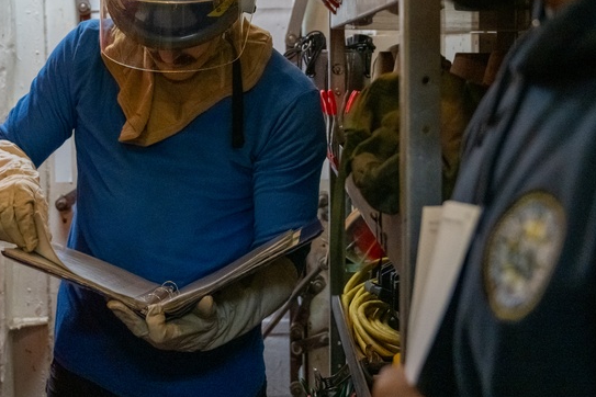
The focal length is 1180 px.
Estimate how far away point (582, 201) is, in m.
1.01
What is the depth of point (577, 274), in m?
1.01
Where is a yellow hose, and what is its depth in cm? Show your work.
Location: (369, 317)
Edges: (353, 274), (384, 359)
Span in the image = sqrt((384 - 353)**2 + (359 - 274)**2) = 90 px
Actual span ~ 14.2 cm
Distance from the camera = focal length * actual span / span in the image = 1180 * 14.2 / 90 = 186.2 cm
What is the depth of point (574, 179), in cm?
102.1
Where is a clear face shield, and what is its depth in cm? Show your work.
Location: (176, 29)
Edges: (100, 34), (250, 23)
Span in the image = sqrt((250 - 100)**2 + (34 - 23)**2) = 150 px
Actual span ~ 24.3 cm
Distance from the camera = focal length * actual span / span in the image = 1180 * 24.3 / 150 = 191.2 cm
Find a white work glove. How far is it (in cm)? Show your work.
Location: (215, 313)
Edges: (136, 335), (296, 282)
Span in the image = sqrt((296 - 136)**2 + (335 - 282)**2) = 169 px
Actual span ~ 26.7 cm
Distance from the camera = focal length * actual span / span in the image = 1180 * 26.7 / 169 = 186.4 cm
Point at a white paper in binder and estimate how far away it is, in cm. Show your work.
Location: (436, 274)
Edges: (409, 382), (456, 202)
Span in the image = sqrt((456 - 409)**2 + (382 - 202)**2) = 186 px
Actual span ~ 17.7 cm
Distance from the camera = focal length * actual span / span in the image = 1180 * 17.7 / 186 = 112.3 cm
